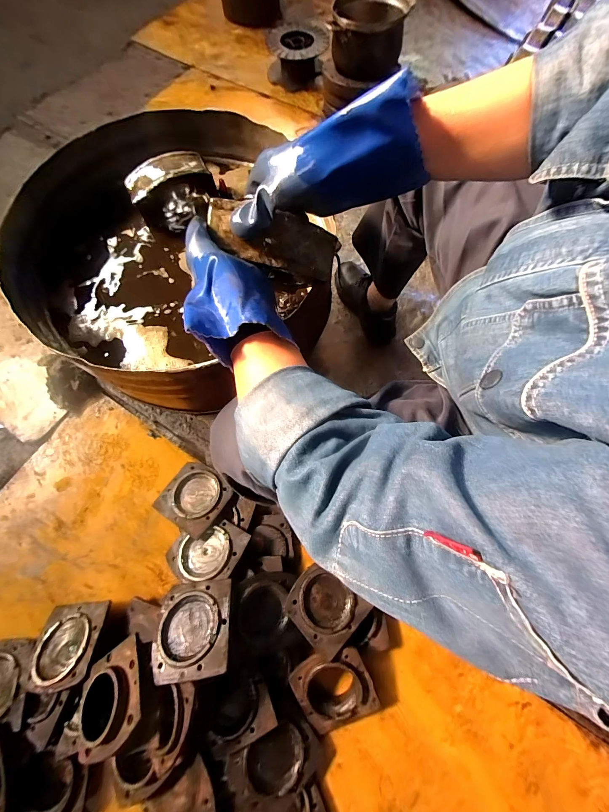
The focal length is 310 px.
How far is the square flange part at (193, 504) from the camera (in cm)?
76.1
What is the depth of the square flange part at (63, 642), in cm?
68.2
